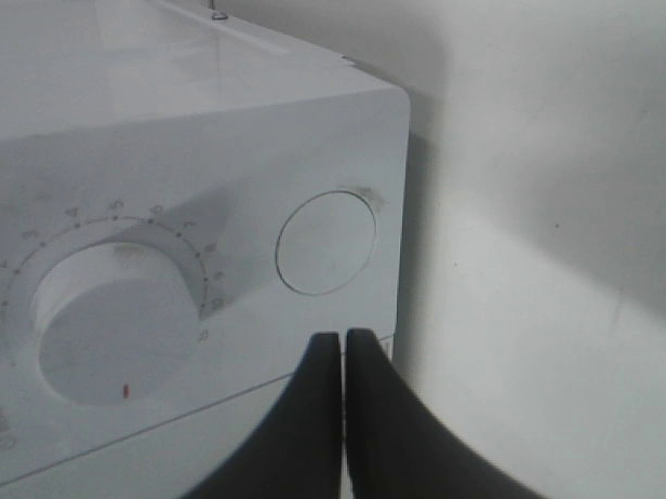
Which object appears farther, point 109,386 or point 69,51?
point 69,51

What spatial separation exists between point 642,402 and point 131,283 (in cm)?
12.2

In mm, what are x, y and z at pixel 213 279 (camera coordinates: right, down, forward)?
(-33, 8, 152)

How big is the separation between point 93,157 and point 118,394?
57mm

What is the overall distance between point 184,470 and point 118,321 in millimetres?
75

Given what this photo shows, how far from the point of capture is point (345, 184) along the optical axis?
16.1 cm

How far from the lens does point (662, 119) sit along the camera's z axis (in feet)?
0.36

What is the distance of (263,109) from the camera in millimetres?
139

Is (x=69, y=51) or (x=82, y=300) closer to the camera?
(x=82, y=300)

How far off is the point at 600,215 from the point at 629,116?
0.080 feet

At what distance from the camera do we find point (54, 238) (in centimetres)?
12.6

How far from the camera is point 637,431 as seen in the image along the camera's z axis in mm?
132

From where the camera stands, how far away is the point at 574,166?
0.440 feet

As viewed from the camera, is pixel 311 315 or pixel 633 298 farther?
pixel 311 315

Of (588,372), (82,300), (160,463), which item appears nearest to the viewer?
(82,300)

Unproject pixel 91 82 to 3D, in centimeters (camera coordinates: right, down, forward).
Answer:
(-6.8, -4.7, 15.3)

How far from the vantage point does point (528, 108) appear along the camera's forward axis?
0.473 feet

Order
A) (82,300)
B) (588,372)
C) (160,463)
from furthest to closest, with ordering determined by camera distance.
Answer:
(160,463) → (588,372) → (82,300)

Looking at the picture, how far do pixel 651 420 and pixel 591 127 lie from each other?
6.9 cm

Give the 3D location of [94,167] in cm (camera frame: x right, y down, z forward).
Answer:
(-5.5, -1.9, 12.4)

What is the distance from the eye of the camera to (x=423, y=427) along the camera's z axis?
0.08 m

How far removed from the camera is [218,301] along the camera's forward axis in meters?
0.16
